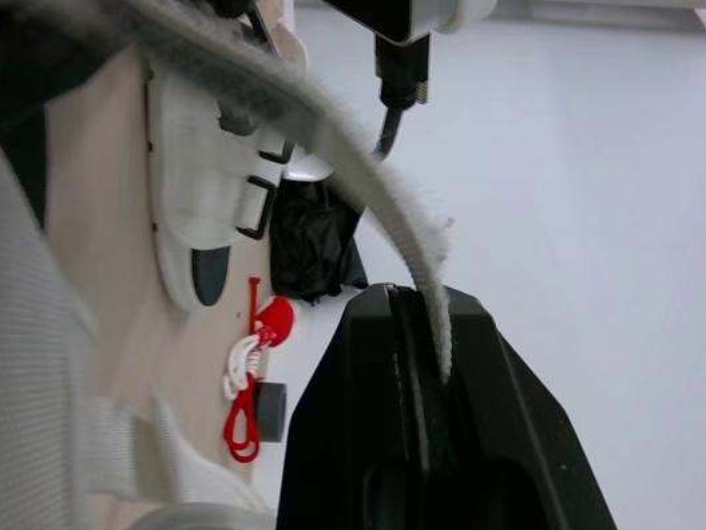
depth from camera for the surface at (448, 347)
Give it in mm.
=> 65mm.
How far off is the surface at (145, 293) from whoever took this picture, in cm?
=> Roughly 27.9cm.
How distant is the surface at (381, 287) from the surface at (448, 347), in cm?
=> Around 1.9cm, point to point.
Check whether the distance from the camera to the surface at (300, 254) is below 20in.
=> nope
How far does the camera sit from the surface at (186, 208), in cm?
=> Approximately 27.7cm.
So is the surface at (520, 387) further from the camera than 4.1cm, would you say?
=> yep
